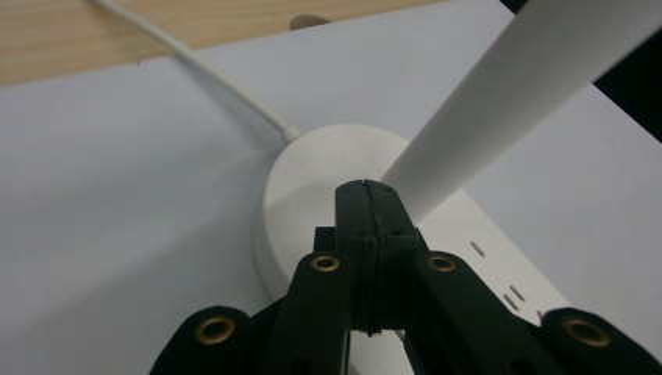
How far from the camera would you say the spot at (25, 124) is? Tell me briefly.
Looks like 14.3cm.
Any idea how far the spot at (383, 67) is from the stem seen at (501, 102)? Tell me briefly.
I'd say 18.3cm.
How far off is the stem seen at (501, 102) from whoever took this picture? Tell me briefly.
8.0cm or so.
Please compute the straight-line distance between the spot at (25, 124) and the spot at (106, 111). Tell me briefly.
Around 3.0cm, point to point.
